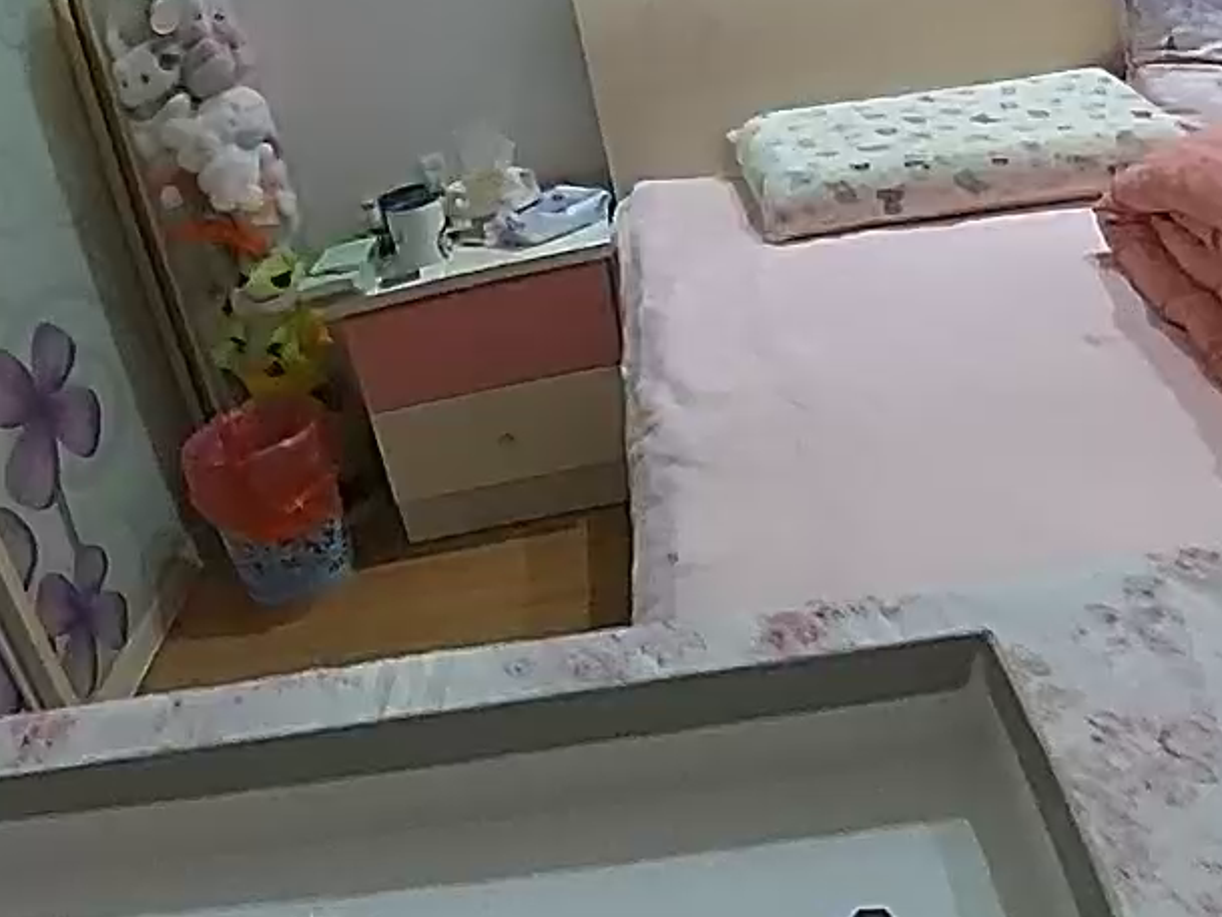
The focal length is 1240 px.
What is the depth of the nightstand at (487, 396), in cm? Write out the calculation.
Actual span ≈ 45.7 cm
Edges: (460, 252), (512, 520)
Span in the image = √((512 − 460)² + (520 − 252)²) = 273 px
Distance = focal length × actual span / span in the image = 1240 × 45.7 / 273 = 207.6 cm
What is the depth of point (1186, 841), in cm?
25.5
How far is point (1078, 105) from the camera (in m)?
1.695
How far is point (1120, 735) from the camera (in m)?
0.290
